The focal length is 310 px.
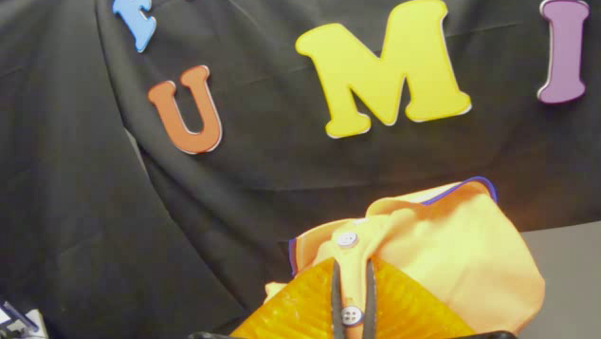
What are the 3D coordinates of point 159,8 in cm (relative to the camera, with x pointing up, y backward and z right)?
(55.2, -76.0, -48.0)

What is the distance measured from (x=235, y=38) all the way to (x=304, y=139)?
14.27 inches

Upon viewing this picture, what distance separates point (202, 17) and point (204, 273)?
106.4cm

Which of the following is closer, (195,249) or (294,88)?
(294,88)

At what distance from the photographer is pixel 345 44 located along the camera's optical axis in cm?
62.7

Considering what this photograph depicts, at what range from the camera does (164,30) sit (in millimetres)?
794

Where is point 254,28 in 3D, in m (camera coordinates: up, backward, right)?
(0.399, -0.693, -0.132)

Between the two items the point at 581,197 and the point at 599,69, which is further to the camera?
the point at 581,197

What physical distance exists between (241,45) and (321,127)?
33.1 centimetres

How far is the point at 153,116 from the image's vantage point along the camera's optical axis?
3.183ft

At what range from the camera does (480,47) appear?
1.700 feet

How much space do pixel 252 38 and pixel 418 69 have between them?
0.424 m

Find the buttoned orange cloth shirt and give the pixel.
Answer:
(444, 257)

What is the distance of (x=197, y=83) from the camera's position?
2.777 ft

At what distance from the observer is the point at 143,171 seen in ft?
3.288

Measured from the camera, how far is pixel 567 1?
1.195 ft

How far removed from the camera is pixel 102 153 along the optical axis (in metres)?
0.893

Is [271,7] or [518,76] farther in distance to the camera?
[271,7]
